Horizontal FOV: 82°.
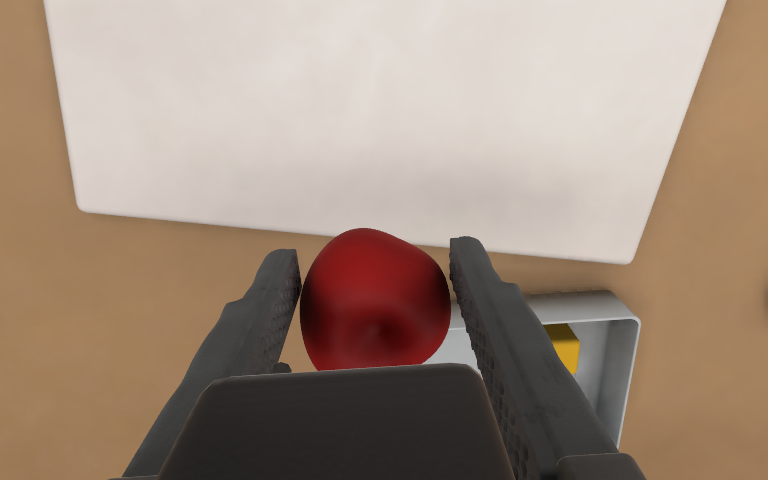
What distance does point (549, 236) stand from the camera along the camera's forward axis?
0.381 metres

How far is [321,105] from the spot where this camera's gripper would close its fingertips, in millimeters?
206

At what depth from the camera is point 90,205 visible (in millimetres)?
365

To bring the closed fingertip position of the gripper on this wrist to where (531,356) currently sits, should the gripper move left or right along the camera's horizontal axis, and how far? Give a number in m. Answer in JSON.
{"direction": "right", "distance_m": 0.036}

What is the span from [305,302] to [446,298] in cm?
4.7

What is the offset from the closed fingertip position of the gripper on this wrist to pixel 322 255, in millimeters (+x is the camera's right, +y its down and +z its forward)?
(-18, -3, -15)

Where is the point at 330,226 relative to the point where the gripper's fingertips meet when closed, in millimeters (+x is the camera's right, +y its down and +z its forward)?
(-41, -20, 206)

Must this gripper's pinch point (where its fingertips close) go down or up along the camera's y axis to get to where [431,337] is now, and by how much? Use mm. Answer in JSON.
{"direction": "down", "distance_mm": 23}

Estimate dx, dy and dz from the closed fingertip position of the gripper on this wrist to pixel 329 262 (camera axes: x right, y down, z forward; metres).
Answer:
(-0.014, -0.001, -0.023)

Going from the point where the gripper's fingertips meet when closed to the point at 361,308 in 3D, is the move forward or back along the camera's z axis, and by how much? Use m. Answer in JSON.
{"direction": "back", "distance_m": 0.030}

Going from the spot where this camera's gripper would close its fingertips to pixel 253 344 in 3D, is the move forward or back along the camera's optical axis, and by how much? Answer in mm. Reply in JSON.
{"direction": "back", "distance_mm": 58}

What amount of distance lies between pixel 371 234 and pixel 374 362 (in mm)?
43

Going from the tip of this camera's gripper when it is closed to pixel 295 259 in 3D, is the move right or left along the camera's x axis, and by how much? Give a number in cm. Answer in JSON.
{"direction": "left", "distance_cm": 2.8}

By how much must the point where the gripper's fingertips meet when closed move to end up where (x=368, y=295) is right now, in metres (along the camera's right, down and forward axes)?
(-0.001, 0.008, -0.031)

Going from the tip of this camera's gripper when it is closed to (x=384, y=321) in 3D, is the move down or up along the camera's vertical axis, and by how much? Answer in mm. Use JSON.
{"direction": "down", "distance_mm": 18}

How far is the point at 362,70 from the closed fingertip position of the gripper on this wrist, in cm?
20.8

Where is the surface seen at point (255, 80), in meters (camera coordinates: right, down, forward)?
(-0.095, -0.118, 0.329)

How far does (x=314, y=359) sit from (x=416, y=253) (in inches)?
1.95

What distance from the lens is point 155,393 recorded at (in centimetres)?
46.2

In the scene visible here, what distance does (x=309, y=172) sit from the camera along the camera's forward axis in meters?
0.356
